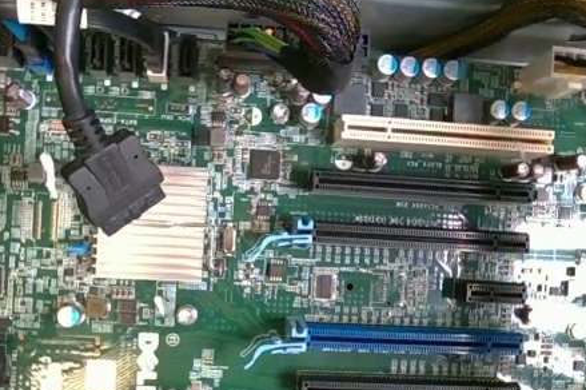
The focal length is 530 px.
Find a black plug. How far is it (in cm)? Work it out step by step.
Pixel: (114, 180)
Endpoints: (77, 201), (145, 156)
Size in pixels = sqrt((145 - 77)^2 + (201 - 156)^2) = 82 px
True size ≈ 2.2 cm
Distance = focal length * true size / size in pixels = 530 * 2.2 / 82 = 14.2 cm
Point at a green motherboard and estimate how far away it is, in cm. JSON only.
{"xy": [96, 335], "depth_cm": 20.9}
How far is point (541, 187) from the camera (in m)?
0.222
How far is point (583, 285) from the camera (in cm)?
22.4
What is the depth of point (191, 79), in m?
0.204
